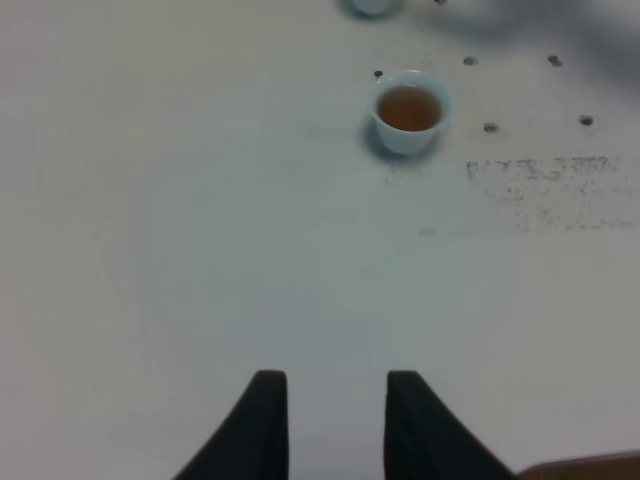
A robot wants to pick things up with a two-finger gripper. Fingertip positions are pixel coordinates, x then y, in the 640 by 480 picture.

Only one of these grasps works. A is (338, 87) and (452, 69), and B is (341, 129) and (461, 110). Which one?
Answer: B

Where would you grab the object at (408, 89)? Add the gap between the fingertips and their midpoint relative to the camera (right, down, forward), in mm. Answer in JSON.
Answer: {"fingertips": [[350, 121], [461, 139]], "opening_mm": 79, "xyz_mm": [56, -80, 428]}

